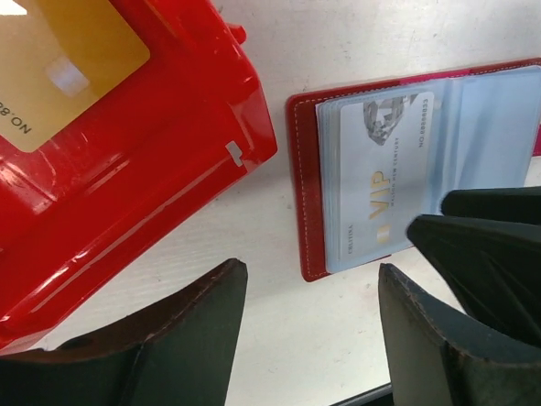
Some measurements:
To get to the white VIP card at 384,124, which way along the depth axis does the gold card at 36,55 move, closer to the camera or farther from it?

farther

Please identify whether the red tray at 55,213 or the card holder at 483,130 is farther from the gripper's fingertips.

the card holder

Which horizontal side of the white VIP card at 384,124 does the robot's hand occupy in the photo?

left

